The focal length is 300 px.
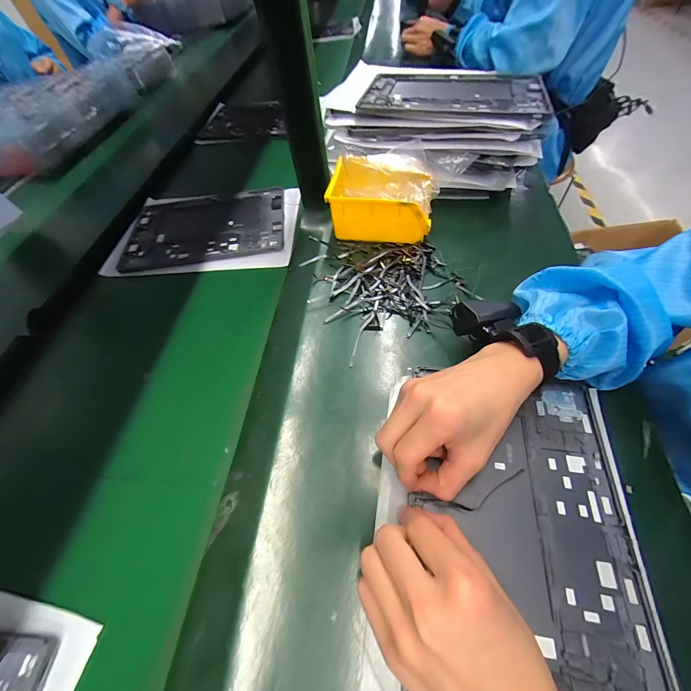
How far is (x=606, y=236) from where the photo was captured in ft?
2.667

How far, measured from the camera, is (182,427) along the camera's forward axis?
0.376 m

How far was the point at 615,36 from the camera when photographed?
2.417 feet

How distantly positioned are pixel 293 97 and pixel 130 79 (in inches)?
31.99

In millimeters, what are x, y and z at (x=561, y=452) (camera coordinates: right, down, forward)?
(194, 96, 272)

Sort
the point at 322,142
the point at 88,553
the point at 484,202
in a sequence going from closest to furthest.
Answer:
the point at 88,553 < the point at 322,142 < the point at 484,202

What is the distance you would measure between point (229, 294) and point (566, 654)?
46.2cm

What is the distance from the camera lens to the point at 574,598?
22.0cm

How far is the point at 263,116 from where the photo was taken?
0.695 metres

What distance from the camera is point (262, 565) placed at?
0.791ft

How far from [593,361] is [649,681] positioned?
218mm

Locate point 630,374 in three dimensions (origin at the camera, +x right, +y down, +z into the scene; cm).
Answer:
(26.0, 2.7, 27.6)

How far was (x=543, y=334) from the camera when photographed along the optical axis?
10.43 inches

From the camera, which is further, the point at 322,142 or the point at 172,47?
the point at 172,47

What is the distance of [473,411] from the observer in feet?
0.727

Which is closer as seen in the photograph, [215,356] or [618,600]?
[618,600]

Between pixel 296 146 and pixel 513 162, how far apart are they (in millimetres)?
303

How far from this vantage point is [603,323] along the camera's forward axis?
266mm

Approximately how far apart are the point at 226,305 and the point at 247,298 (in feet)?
0.095

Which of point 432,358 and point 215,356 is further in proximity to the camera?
point 215,356

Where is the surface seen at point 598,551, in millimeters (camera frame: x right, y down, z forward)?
(195, 159, 234)

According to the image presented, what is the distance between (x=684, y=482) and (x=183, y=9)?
2.018 metres

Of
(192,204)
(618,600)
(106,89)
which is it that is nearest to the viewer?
(618,600)
